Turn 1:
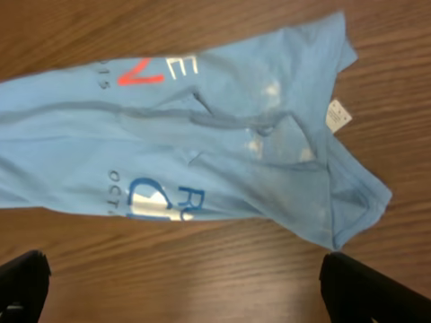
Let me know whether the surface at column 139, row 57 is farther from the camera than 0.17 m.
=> yep
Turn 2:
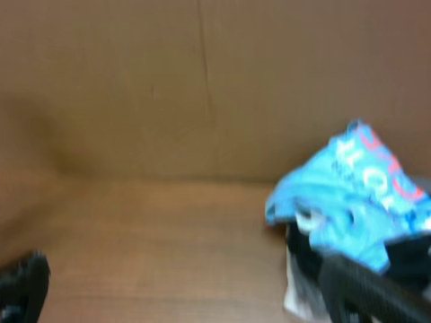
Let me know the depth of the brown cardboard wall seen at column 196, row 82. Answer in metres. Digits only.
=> 0.495
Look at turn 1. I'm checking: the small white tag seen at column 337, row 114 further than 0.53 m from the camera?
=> nope
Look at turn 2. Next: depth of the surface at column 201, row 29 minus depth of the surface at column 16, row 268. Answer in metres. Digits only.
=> 0.354
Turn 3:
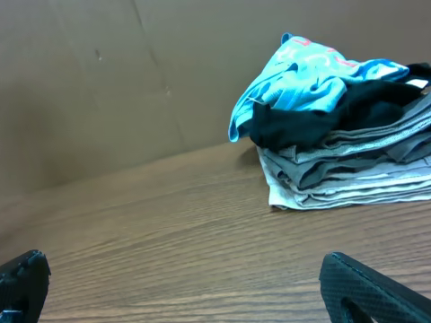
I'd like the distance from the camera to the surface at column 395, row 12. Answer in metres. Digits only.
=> 0.541
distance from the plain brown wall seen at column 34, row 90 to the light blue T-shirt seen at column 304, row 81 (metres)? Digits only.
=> 0.523
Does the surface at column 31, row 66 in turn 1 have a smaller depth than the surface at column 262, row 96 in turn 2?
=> yep
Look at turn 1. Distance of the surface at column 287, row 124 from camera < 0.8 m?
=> yep
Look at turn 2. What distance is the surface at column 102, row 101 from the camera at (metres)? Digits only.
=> 0.545
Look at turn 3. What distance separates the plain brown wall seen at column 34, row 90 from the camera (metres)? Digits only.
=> 0.564
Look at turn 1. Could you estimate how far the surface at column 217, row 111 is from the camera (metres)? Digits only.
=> 0.311
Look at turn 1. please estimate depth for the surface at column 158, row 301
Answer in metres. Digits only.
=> 0.373
